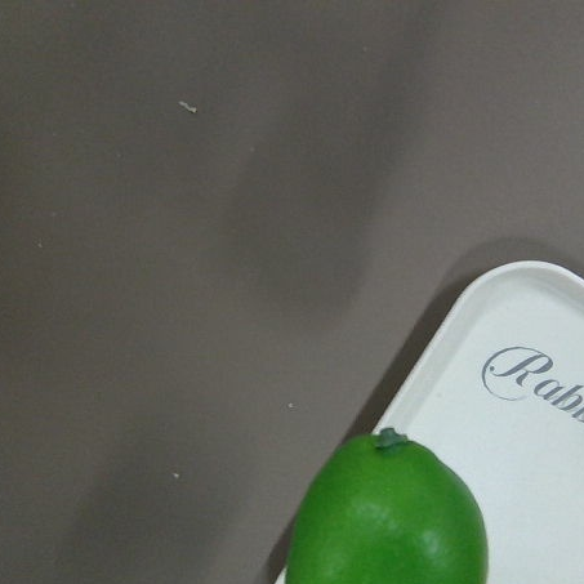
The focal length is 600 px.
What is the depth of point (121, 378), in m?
0.27
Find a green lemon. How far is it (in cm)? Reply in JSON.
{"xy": [388, 544], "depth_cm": 14.1}
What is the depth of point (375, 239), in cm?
26.6
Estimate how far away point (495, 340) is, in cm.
27.3
